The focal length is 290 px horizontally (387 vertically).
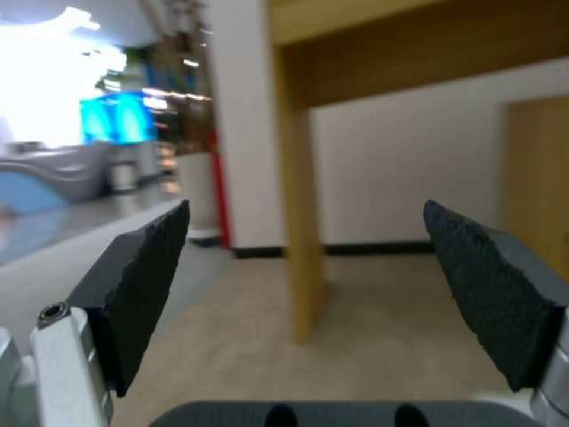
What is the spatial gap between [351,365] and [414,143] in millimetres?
906

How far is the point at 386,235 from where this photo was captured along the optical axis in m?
1.516

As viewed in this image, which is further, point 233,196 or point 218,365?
point 233,196

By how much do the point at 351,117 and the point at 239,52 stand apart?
0.680 meters

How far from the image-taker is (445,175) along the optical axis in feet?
4.504

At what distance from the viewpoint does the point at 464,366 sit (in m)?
0.789

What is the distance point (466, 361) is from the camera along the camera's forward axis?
80.5cm

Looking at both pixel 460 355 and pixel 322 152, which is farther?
pixel 322 152

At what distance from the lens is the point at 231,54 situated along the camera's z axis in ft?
5.302

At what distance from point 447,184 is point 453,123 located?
0.710 feet

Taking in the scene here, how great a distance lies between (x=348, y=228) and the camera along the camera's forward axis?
1.579 metres

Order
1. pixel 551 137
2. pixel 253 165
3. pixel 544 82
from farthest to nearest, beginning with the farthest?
pixel 253 165 → pixel 544 82 → pixel 551 137

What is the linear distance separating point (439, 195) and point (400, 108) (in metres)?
0.361

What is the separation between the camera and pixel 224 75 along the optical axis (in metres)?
1.650

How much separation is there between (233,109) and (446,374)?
1.402 metres

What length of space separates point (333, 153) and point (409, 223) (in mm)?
474

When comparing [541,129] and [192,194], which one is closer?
[541,129]

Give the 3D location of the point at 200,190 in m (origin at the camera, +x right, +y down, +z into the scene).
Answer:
(-0.648, -0.140, 2.157)

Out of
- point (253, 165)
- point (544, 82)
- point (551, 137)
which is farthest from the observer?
point (253, 165)

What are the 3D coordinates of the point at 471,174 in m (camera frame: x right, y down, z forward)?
(0.858, -0.142, 1.335)

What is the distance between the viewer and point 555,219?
2.470 feet

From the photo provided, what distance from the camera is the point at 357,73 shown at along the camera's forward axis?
104.6 centimetres

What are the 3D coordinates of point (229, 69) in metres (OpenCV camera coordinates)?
(-0.331, -0.624, 1.636)
